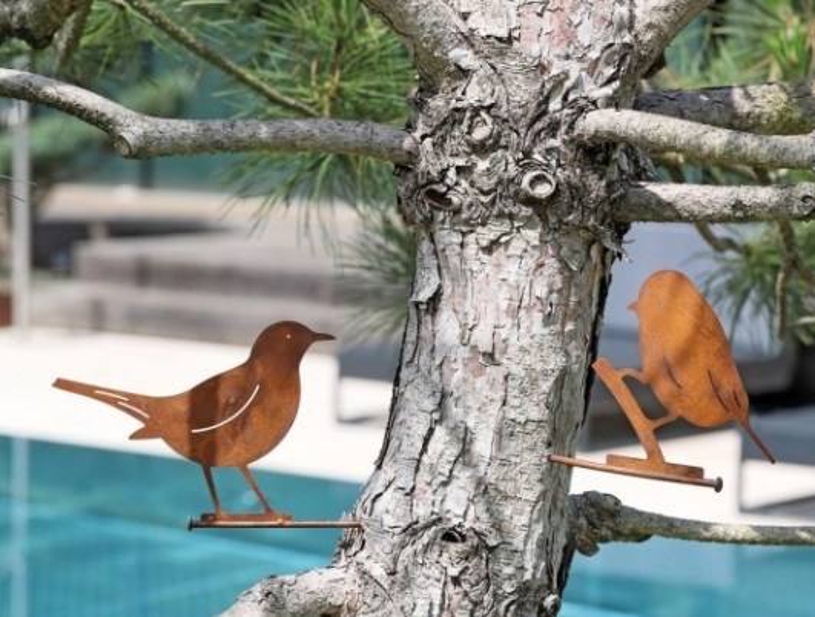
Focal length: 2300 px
The bird silhouette cutout located at [226, 410] lies at roughly 1.5 m from the camera.
